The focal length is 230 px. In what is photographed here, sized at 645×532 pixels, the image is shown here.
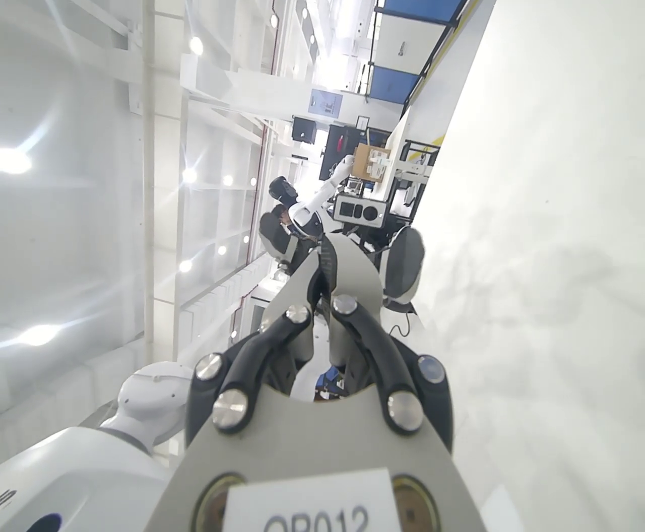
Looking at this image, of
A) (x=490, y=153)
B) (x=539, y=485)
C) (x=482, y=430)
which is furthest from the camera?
(x=490, y=153)

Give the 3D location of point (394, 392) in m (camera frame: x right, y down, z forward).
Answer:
(0.016, 0.039, 0.060)

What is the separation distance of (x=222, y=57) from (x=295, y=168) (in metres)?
2.12

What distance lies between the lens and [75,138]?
2462 mm

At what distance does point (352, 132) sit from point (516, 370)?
10.102 feet

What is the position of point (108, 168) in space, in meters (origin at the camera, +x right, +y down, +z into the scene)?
(-2.884, -1.031, 2.828)

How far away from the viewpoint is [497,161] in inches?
10.31

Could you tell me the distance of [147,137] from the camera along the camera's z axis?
2990mm

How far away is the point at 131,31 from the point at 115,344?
429.5cm

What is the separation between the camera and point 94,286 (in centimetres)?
298.1

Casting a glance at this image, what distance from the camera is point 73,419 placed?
115.87 inches

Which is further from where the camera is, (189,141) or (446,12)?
(189,141)

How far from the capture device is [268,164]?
16.582 ft

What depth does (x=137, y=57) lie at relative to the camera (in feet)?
8.85

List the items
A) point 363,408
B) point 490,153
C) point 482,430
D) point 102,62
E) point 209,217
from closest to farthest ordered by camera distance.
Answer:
point 363,408
point 482,430
point 490,153
point 102,62
point 209,217

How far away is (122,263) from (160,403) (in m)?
3.98

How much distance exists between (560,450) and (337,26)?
20.092ft

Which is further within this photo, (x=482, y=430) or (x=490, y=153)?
(x=490, y=153)

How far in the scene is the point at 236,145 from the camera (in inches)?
174.23

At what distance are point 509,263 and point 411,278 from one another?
11.6 cm

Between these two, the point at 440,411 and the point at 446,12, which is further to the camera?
the point at 446,12

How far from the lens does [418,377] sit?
0.226ft

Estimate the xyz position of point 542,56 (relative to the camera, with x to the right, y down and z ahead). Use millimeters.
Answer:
(206, -193, 223)
